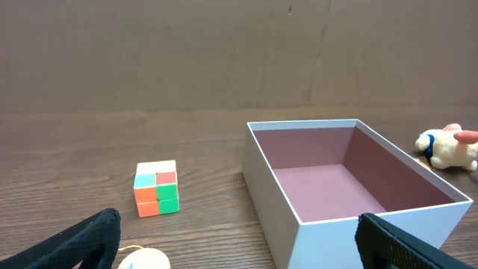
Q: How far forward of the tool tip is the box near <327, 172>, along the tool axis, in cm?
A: 27 centimeters
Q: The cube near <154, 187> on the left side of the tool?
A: yep
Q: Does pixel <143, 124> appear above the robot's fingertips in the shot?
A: yep
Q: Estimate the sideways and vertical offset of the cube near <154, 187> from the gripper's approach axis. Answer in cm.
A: left: 10 centimeters and down: 11 centimeters
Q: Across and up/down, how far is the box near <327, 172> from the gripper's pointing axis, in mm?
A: right: 150 millimeters and down: 168 millimeters
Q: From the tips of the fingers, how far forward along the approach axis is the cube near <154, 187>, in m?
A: 0.16 meters
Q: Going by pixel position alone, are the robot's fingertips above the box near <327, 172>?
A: nope
